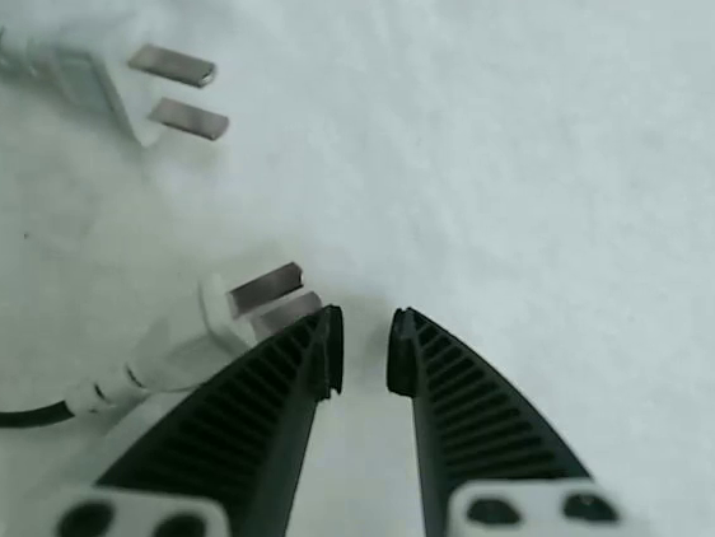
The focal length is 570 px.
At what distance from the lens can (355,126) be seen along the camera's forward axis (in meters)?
0.14

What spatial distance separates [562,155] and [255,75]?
0.08 m

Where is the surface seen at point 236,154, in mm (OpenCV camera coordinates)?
(-30, -28, 142)

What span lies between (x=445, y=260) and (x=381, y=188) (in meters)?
0.02

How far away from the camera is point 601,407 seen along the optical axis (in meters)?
0.15

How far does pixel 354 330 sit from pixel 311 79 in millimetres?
63

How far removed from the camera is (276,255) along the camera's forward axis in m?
0.14

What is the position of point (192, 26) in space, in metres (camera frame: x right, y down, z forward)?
(-0.039, -0.058, 0.138)

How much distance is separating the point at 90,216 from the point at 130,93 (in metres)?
0.03

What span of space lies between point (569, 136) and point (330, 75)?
2.40 inches

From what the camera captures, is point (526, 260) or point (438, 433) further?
point (526, 260)

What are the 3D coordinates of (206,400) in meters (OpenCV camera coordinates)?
(-0.025, 0.022, 0.097)

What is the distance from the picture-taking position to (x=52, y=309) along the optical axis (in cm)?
15.0

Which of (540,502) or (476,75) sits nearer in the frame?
(540,502)

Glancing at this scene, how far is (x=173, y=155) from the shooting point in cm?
14.3

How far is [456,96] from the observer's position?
0.14 metres

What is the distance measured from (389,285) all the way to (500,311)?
29mm

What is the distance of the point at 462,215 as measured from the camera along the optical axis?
143mm

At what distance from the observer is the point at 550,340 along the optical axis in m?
0.15

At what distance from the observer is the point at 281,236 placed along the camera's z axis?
14.4cm

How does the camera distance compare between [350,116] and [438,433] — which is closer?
[438,433]
